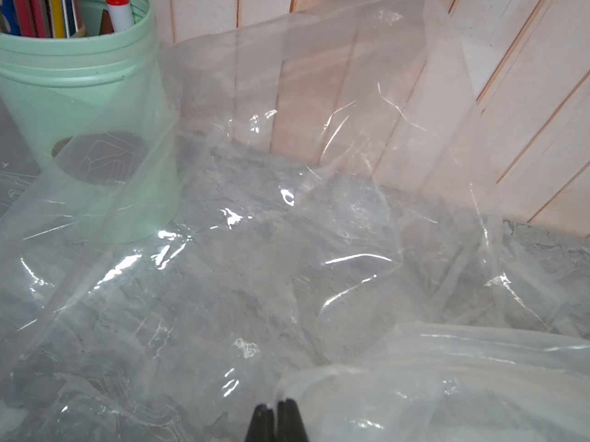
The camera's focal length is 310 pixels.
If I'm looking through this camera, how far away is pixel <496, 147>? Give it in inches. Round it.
Its depth is about 14 in.
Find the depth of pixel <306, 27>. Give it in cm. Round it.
Somewhere near 31 cm.
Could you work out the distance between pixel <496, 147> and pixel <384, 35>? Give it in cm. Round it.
Around 17 cm.
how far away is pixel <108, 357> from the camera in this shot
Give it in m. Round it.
Estimated at 0.20 m.
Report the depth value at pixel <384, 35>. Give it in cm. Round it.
Maybe 30 cm.
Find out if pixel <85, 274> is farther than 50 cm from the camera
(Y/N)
N.
